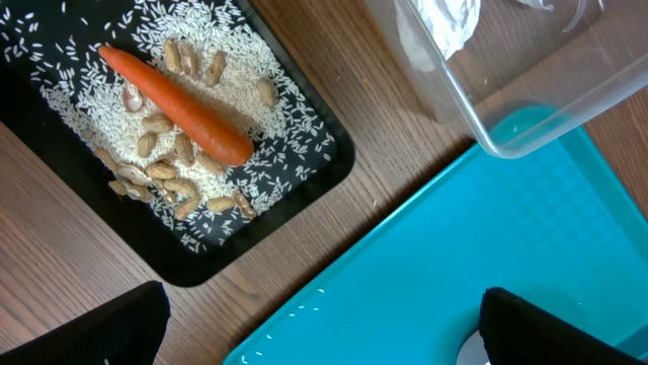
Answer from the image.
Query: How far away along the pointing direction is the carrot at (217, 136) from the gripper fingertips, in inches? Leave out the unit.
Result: 6.6
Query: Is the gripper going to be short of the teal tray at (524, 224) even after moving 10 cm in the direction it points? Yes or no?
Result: Yes.
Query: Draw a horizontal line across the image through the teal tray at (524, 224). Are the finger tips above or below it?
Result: Below.
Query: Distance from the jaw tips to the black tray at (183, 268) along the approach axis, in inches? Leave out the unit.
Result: 6.0
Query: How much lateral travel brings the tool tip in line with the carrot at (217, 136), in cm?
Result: left 8.1
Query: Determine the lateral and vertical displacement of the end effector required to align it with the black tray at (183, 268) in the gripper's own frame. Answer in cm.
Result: left 12.2 and down 11.9
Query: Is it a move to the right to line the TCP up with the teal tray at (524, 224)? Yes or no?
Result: Yes.
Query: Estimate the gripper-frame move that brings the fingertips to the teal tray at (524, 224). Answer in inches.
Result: right 7.5, down 3.9 and forward 7.5
